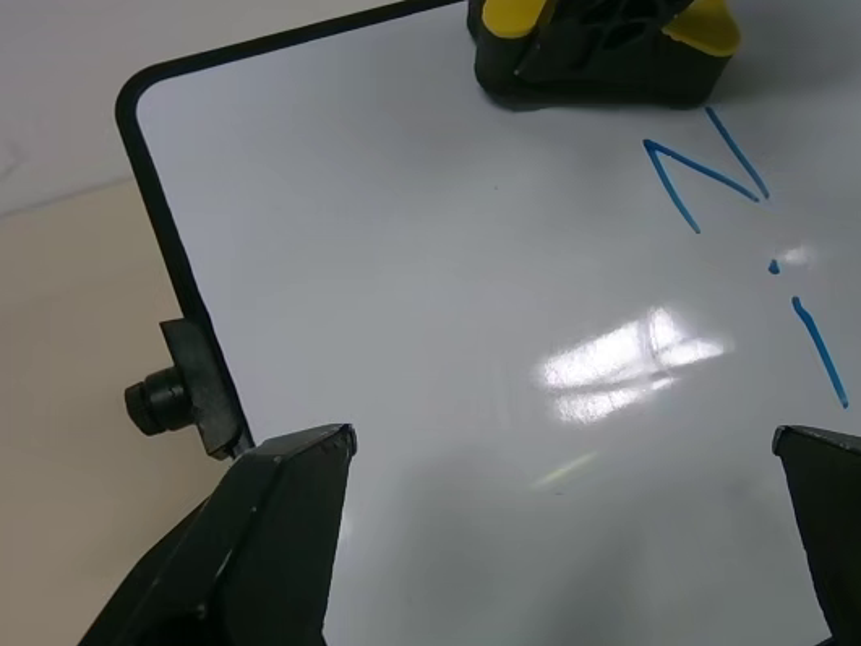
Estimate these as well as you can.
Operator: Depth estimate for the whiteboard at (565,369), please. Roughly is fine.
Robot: 16 centimeters
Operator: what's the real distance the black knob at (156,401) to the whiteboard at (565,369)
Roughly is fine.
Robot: 9 centimeters
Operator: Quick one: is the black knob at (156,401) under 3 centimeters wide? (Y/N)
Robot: Y
